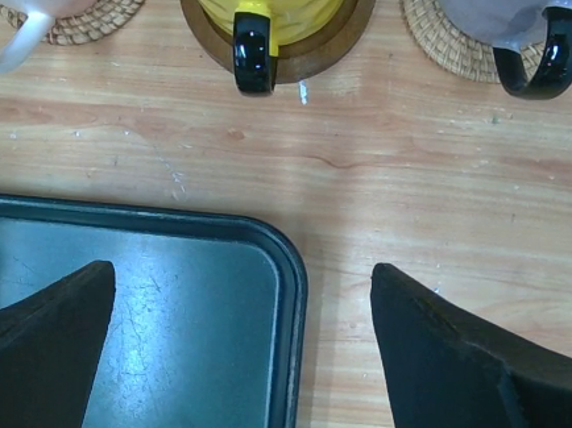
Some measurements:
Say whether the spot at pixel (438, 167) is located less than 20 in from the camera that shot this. yes
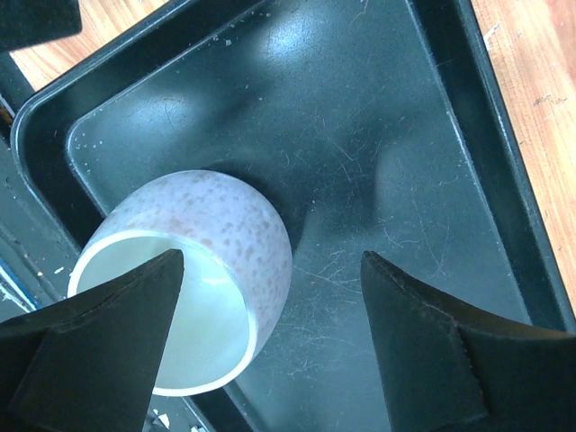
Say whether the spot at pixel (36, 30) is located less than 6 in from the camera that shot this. yes
